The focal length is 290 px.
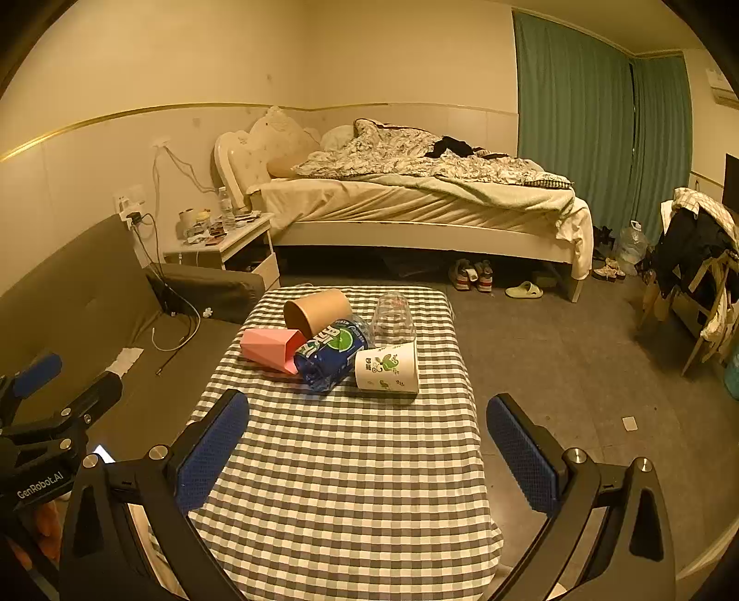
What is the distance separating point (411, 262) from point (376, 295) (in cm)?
120.8

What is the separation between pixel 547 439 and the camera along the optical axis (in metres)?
0.073

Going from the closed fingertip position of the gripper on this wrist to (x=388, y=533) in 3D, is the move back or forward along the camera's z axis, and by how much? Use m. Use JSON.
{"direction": "forward", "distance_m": 0.095}

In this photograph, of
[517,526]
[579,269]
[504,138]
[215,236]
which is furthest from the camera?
[504,138]

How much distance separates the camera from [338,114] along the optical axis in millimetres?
2342

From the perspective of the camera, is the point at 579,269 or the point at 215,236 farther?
the point at 579,269

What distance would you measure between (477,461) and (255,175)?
1798 mm

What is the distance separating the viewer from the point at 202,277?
86.1 centimetres

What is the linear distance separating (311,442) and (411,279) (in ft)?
4.754

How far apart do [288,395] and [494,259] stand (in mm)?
1561

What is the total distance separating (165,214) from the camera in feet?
3.423

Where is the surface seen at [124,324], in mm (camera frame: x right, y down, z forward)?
(-891, 52, 754)

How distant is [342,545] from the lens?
8.42 inches

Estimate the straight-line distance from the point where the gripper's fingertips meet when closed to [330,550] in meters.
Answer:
0.223

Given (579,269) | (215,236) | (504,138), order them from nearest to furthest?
1. (215,236)
2. (579,269)
3. (504,138)

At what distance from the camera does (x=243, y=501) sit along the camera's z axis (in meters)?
0.248

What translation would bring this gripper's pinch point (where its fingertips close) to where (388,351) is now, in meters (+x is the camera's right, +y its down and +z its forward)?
(0.024, 0.016, 0.237)

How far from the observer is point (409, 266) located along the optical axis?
68.45 inches

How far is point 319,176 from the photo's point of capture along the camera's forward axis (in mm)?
1444

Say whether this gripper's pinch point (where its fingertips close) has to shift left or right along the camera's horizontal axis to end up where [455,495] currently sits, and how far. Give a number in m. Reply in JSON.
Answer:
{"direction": "right", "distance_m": 0.093}

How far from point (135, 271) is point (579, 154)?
367.5cm

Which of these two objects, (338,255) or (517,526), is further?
(338,255)

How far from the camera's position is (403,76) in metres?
2.019

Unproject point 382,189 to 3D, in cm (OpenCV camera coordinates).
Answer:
(6.5, -60.4, 133.0)

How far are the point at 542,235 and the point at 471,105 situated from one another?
5.776 feet

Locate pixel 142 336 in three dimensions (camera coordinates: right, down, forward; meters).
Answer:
(-0.840, 0.095, 0.804)

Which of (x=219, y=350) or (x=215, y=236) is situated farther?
(x=215, y=236)
